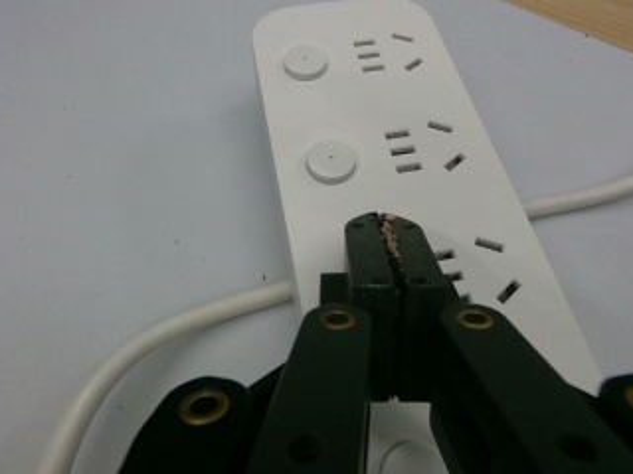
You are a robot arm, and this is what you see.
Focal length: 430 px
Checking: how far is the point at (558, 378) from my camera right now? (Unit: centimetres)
The depth is 5.6 cm.
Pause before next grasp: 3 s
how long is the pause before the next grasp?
The pause before the next grasp is 3 s.
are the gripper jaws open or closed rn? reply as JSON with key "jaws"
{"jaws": "closed"}
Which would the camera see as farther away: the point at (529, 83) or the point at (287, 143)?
The more distant is the point at (529, 83).
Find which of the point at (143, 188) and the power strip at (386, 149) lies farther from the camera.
The point at (143, 188) is the farther one.
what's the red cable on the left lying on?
The cable on the left is white, not red, and it's lying on a pale, plain surface.
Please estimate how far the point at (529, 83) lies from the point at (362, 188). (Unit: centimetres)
Just about 14.5 cm.
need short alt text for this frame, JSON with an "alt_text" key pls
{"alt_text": "Dark gripper jaws over a white power strip with round buttons and sockets on a pale surface"}
